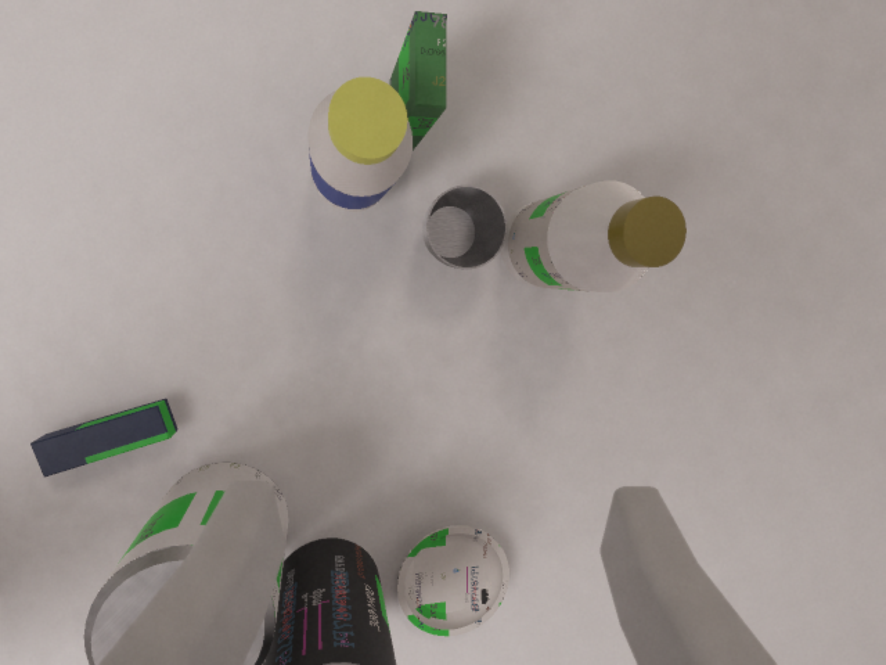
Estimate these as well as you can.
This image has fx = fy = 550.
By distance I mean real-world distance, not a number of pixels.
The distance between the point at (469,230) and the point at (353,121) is 6 inches.
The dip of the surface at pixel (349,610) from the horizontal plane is 90 degrees.
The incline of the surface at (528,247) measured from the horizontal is 90 degrees.
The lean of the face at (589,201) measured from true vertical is 30 degrees.
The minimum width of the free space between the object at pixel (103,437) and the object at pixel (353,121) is 6 inches.
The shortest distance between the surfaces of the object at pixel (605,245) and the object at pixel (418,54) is 3 inches.
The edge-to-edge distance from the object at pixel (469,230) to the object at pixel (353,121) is 1 inch.
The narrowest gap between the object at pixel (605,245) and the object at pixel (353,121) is 3 inches.
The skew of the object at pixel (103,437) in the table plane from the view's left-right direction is 15 degrees.
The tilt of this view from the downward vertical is 14 degrees.
